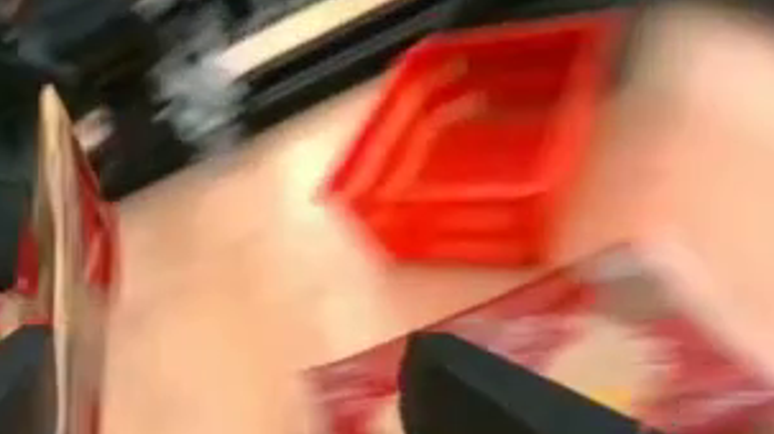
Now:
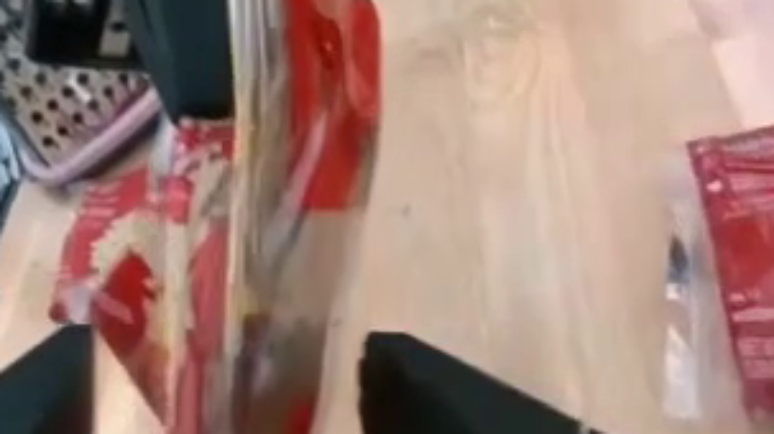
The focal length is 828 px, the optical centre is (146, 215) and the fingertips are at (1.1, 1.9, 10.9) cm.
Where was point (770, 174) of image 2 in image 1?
[358, 385]
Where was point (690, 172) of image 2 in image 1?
[306, 392]
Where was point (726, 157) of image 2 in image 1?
[329, 376]
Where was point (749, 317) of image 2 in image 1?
out of view
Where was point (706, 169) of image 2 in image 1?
[317, 387]
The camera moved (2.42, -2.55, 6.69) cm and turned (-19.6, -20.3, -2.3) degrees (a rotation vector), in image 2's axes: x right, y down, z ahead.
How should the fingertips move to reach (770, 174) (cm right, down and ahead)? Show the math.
In image 1: (358, 385)
Lens distortion: too large to triangulate
Depth by eye ≈ 26.1 cm
Right of the camera ≈ 19.9 cm
Down from the camera ≈ -1.3 cm
From the fingertips = (right, down, depth) - fingertips = (19.9, -1.3, 26.1) - (1.1, 1.9, 10.9) = (18.8, -3.2, 15.2) cm
Between the fingers? no
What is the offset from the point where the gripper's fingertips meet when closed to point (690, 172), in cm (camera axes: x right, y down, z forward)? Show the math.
In image 1: (306, 392)
Lens distortion: small
Without the rotation = (306, 392) rotated by (19.6, 20.3, 2.3) degrees = (642, 121)
Shift in y = 121 - 172 = -51 px
Pixels from centre = 121 - 215 = -94 px
Depth = (focal length * move down - pixels from centre * move ahead) / shift = (828 * (-2.55) - (-94) * 6.69) / (-51) = (-2111.4 - (-628.86)) / (-51) = -1482.54 / (-51) = 29.1 cm
Right of the camera ≈ 19.4 cm
Down from the camera ≈ -1.5 cm
From the fingertips = (right, down, depth) - fingertips = (19.4, -1.5, 29.1) - (1.1, 1.9, 10.9) = (18.3, -3.4, 18.2) cm
Between the fingers? no
